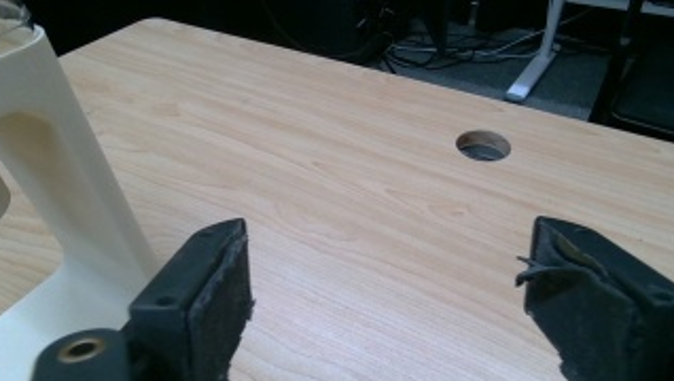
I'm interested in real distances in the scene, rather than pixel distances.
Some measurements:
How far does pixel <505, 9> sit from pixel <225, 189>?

It comes to 198.9 cm.

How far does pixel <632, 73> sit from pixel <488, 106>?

It comes to 70.8 cm.

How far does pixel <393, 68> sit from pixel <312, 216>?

It comes to 165.6 cm.

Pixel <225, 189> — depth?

Roughly 39.8 cm.

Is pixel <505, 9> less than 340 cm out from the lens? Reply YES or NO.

YES

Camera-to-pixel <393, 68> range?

Pixel <393, 68> sits about 191.9 cm away.

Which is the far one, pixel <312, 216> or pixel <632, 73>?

My answer is pixel <632, 73>.

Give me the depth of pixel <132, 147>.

Depth: 45.5 cm.

